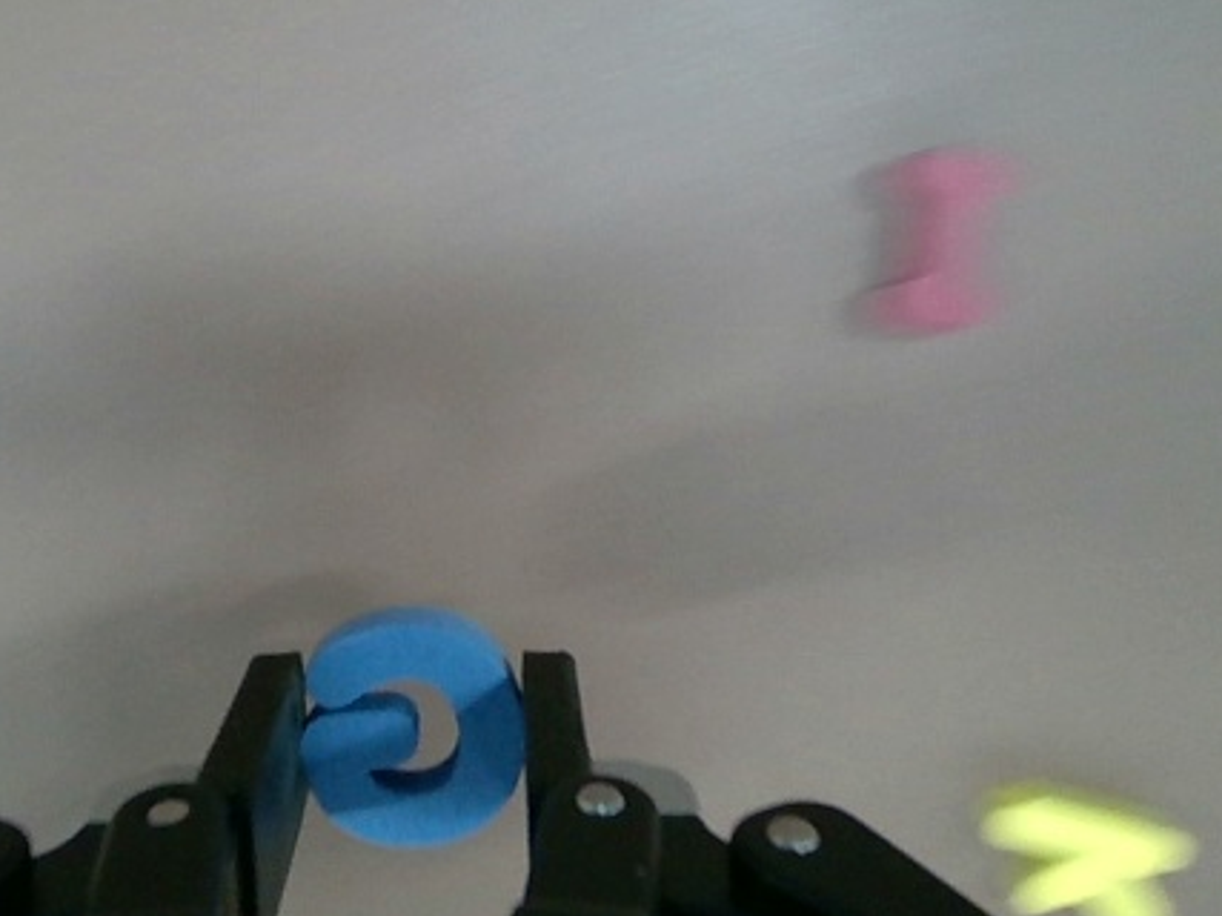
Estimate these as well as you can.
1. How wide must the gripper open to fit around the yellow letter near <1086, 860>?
0.022 meters
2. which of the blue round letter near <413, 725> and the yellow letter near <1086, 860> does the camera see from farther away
The yellow letter
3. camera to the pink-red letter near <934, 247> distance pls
0.204 meters
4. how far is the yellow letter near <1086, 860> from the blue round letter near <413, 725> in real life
0.143 meters
